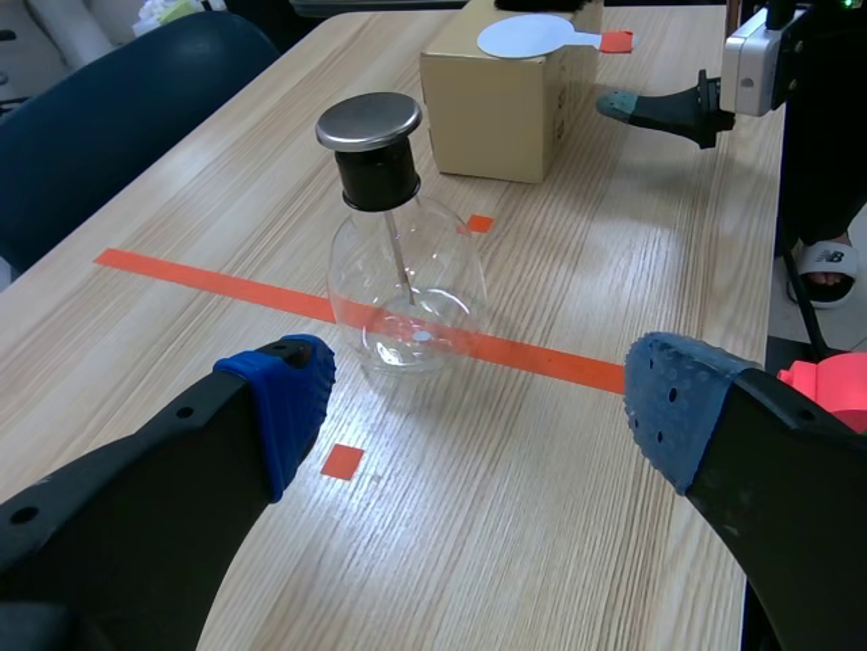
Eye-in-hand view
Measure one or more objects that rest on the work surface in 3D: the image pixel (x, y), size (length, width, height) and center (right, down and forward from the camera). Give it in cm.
clear glass bottle: [407, 286], [8.6, 4.4, 15.5], [-2.0, -4.0, 29.6] cm

